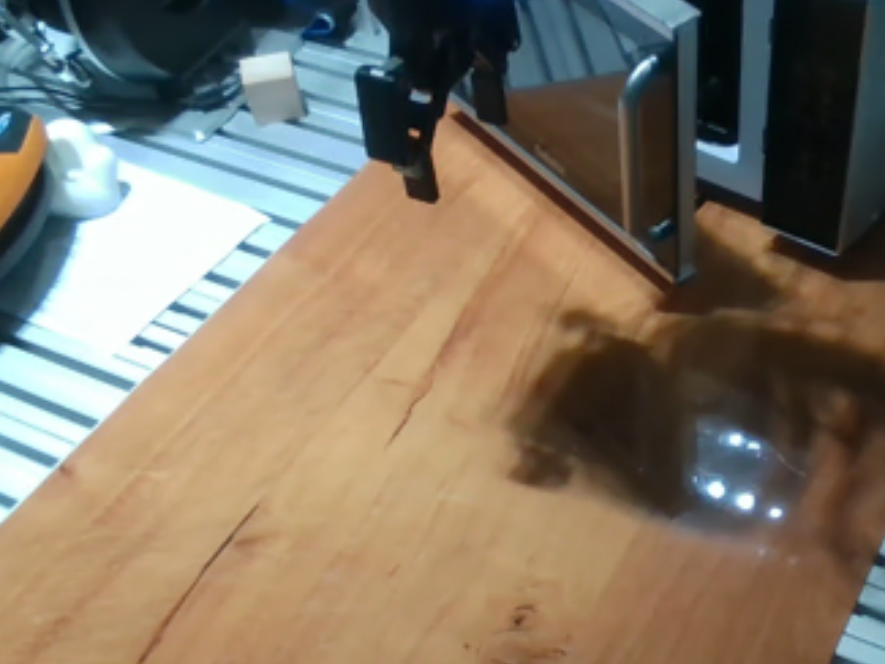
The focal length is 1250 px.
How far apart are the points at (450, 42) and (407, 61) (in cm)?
3.7
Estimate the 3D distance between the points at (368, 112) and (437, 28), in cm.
6.4
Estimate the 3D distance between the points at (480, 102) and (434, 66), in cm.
10.1
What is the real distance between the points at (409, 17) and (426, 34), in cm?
1.3
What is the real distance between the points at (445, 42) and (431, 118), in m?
0.046
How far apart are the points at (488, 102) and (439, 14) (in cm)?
13.5
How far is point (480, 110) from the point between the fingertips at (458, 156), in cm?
4.4
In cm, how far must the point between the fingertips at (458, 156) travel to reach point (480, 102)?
4.5
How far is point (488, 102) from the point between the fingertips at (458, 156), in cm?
4.6
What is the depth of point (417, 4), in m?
0.711
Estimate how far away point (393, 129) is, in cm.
73.9
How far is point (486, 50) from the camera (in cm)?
79.2
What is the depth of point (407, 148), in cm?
75.3
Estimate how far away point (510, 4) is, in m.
0.810
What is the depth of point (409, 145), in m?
0.756
